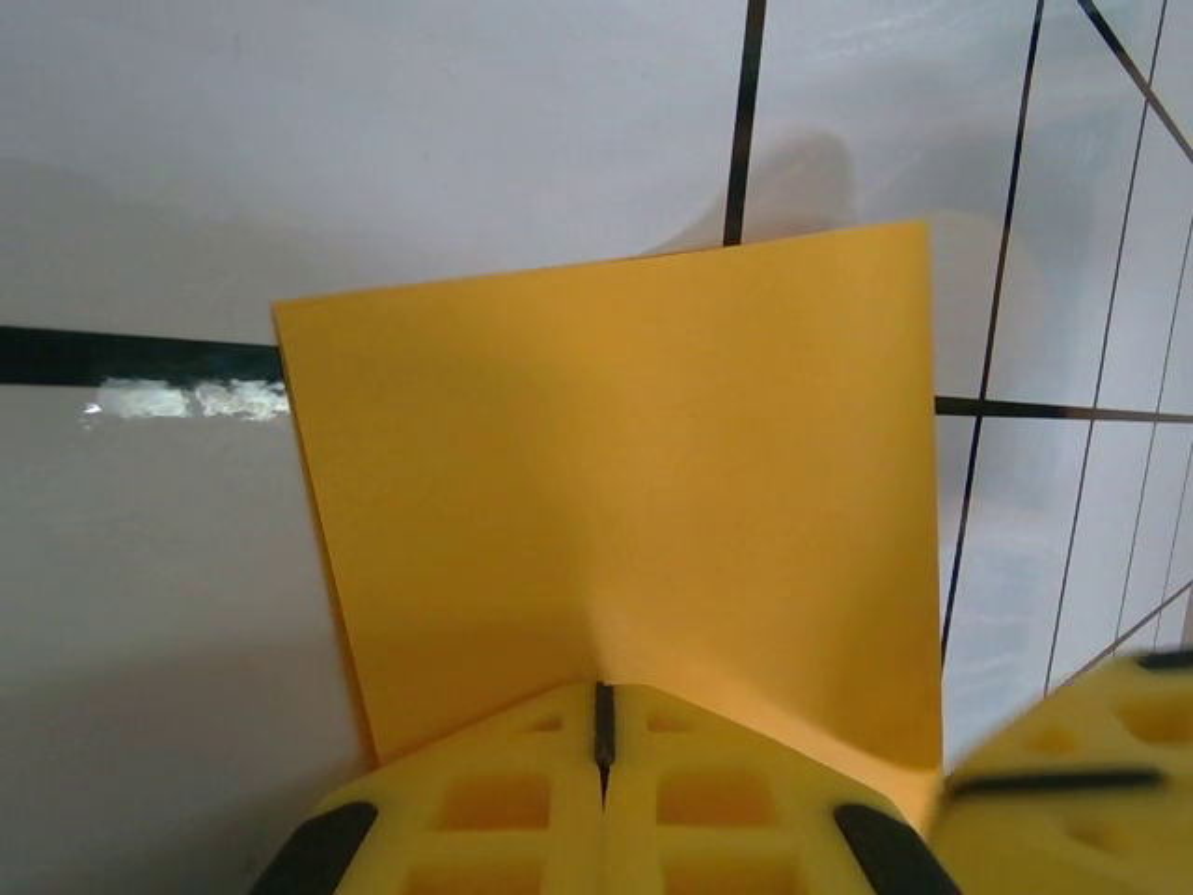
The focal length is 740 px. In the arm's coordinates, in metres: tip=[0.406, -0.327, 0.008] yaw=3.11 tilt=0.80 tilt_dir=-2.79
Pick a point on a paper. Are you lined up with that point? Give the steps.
Paper: at (634, 504)
Going straight down, the gripper lands at: (588, 711)
Error right in the image ≈ 0.006 m
Error up in the image ≈ 0.027 m
Image right, in the arm's axes = (cos(yaw), sin(yaw)) = (cos(3.11), sin(3.11)) = (-1.000, 0.032)
Image up, in the arm's axes = (-sin(yaw), cos(yaw)) = (-0.032, -1.000)
Move = error right × image right + error up × image up = 0.006 × (-1.000, 0.032) + 0.027 × (-0.032, -1.000) = (-0.007, -0.027) m
Goal = tip + move = (0.406, -0.327) + (-0.007, -0.027) = (0.399, -0.354) m
Length of the move = √((-0.007)² + (-0.027)²) = 0.028 m
Lined up (within 0.02 m)? 0.028 ≥ 0.02, so no
